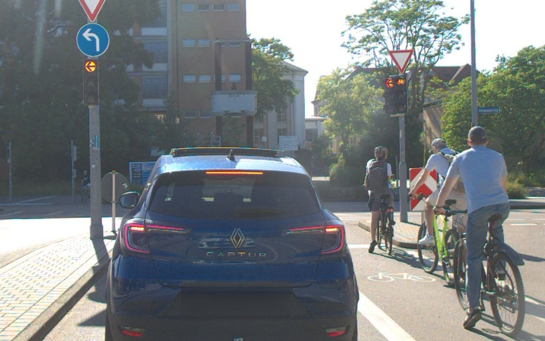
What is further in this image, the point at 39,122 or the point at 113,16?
the point at 113,16

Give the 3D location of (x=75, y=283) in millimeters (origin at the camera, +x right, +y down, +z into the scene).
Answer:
(-2259, 1238, 8475)

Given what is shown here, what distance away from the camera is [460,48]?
7006 centimetres

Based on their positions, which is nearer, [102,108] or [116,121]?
[102,108]

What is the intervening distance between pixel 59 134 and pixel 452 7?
38.5 meters

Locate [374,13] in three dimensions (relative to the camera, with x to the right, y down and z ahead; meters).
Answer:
(9.39, -13.79, 69.43)

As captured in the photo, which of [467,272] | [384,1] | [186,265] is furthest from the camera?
[384,1]

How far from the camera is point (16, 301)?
732cm

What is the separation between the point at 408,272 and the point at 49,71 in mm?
43607

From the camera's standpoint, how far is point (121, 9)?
53255 mm

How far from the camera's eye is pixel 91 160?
172ft

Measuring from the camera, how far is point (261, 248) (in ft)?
16.0

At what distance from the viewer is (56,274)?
923cm

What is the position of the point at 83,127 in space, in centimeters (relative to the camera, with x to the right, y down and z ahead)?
(-1325, -284, 5156)

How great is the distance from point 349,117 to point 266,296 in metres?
73.0

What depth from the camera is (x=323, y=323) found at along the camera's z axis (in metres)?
4.91

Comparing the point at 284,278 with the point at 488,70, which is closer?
the point at 284,278

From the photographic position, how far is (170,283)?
4.80 metres

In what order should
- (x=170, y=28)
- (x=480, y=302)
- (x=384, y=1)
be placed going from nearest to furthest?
(x=480, y=302) < (x=384, y=1) < (x=170, y=28)

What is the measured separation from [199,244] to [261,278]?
17.9 inches

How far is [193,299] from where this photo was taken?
479cm

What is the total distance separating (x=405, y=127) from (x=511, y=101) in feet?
25.3

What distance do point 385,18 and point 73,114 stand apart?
31.5 meters
